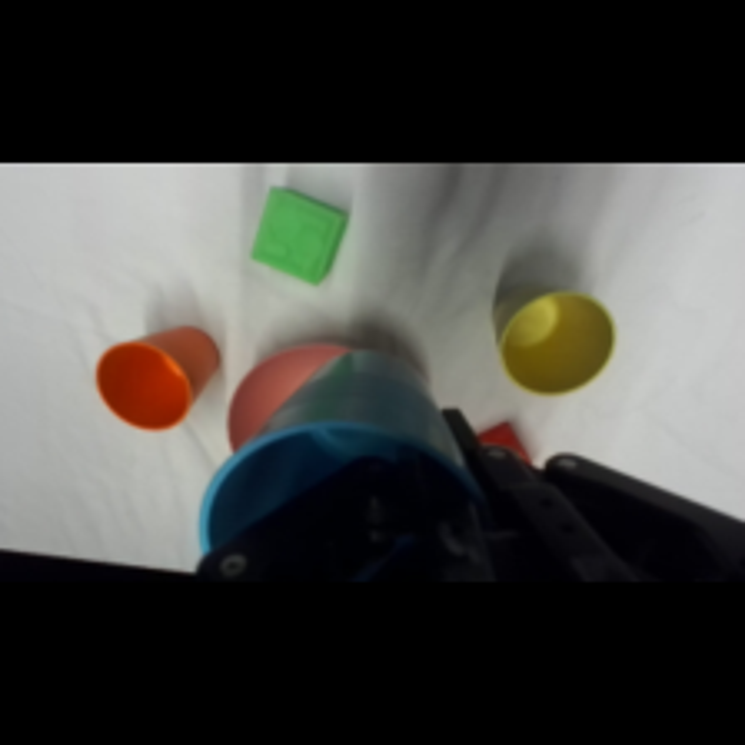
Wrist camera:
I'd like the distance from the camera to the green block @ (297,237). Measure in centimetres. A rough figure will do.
roughly 30cm
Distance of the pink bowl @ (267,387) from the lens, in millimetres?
roughly 370mm
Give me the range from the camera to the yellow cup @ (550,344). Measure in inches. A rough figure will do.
roughly 14in
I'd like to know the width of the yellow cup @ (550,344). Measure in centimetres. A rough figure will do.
roughly 9cm
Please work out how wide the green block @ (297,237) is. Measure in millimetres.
roughly 56mm
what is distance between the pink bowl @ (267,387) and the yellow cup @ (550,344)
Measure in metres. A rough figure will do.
roughly 0.25m
